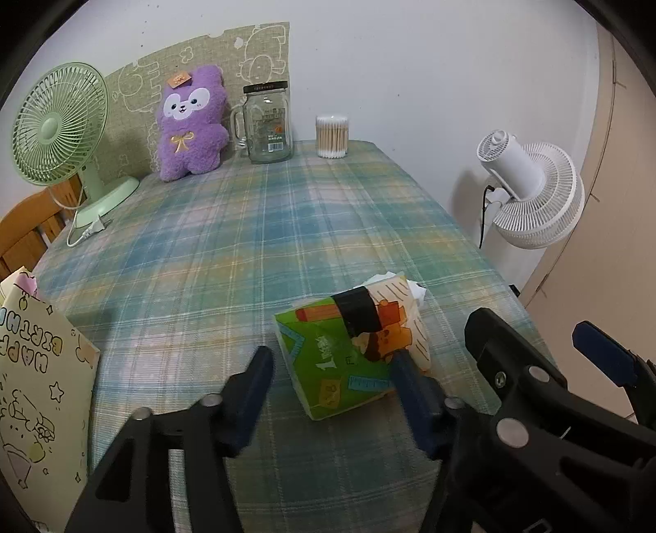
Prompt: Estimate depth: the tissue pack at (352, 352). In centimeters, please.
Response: 10.9 cm

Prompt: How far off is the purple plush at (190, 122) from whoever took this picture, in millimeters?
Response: 304 mm

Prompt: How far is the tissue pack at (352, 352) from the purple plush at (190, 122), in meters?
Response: 0.432 m

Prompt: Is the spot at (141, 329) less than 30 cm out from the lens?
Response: yep

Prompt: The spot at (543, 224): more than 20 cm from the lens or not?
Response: yep

